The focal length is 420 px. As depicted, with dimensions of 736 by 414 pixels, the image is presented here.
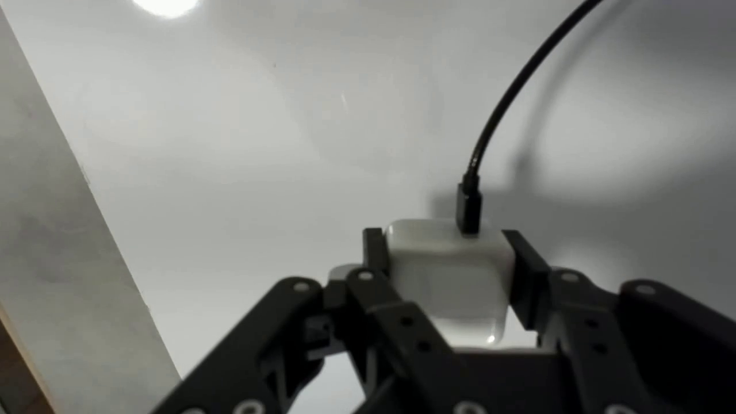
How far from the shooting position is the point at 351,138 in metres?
0.20

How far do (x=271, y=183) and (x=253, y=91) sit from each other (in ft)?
0.15

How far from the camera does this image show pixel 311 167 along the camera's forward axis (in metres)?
0.21

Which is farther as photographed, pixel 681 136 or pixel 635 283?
pixel 681 136

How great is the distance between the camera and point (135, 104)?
0.20m

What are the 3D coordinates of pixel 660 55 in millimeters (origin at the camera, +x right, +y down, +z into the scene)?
(121, -64, 176)

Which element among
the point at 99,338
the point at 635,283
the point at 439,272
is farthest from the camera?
the point at 99,338

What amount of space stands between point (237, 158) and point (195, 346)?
13.6cm

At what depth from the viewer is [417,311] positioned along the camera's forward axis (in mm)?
100

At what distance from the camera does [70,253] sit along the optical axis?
0.824 feet

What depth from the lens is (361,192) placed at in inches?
8.41

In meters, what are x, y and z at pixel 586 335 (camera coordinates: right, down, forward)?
(0.047, 0.028, 0.092)

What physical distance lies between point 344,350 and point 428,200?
0.11 meters

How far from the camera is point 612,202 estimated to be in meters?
0.20

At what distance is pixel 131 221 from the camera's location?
0.772ft

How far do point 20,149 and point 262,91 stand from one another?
0.15 metres

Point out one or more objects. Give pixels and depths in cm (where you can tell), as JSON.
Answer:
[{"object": "black cable", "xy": [515, 86]}, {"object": "white block", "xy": [448, 287], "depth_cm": 14.8}]
